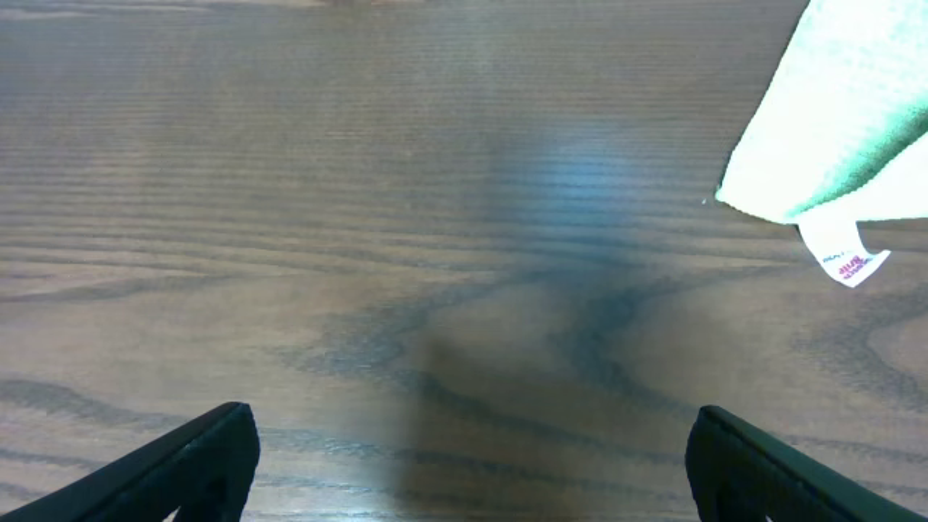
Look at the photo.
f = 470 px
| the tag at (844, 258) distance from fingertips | 20.7cm |
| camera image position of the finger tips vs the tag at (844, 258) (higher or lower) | lower |
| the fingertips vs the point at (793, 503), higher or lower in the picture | higher |
